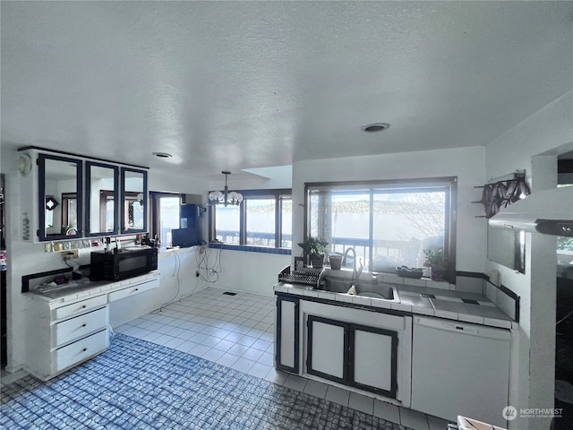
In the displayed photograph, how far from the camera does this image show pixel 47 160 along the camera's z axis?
90.4 inches

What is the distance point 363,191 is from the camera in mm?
2744

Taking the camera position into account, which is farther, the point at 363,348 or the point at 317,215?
the point at 317,215

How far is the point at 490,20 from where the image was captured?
710mm

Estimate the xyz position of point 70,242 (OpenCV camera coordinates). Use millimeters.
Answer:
(-2442, 308, 2584)

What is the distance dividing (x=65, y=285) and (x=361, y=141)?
3.42m

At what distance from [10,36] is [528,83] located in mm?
2090

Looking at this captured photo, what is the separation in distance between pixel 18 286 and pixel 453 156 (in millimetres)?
4562

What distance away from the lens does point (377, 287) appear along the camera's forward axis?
7.80 feet

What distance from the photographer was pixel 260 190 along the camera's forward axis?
448cm

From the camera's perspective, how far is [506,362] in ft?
5.27

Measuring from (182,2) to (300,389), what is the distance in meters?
2.66

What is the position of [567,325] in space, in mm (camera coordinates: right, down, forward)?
(2142, 844, 1746)

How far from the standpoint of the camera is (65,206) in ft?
8.02

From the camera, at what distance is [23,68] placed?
0.95m

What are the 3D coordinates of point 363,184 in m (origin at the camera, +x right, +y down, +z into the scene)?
(0.88, -0.34, 2.61)

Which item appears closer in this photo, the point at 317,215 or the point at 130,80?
the point at 130,80

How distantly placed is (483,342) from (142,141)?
313 cm

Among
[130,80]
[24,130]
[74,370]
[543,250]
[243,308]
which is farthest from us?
[243,308]

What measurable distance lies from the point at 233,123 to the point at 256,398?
226 cm

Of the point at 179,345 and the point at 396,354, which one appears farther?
the point at 179,345

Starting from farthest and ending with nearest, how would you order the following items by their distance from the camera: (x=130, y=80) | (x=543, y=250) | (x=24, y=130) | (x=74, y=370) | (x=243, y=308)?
(x=243, y=308) > (x=74, y=370) > (x=24, y=130) > (x=543, y=250) > (x=130, y=80)

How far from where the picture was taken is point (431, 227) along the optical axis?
2.44m
